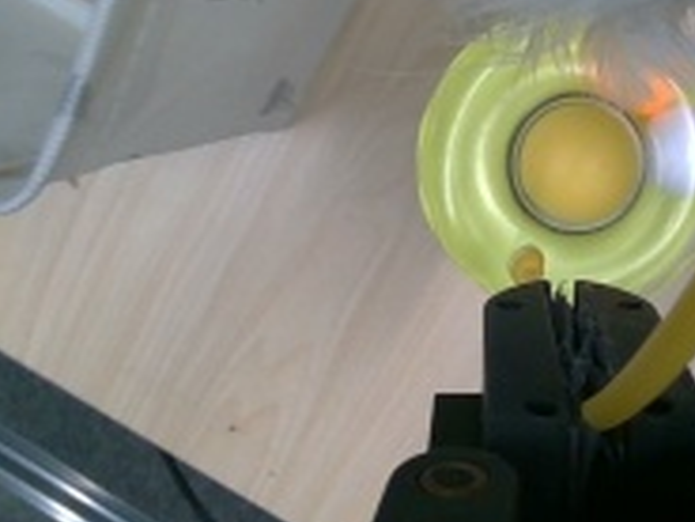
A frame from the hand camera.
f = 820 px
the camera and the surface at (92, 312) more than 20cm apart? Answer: yes
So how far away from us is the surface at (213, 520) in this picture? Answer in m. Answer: 1.259m
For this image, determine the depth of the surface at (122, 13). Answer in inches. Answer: 7.9in
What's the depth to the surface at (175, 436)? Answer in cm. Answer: 46.2cm
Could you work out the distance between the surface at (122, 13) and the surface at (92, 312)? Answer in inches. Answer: 11.0in
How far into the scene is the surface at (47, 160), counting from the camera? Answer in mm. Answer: 209mm
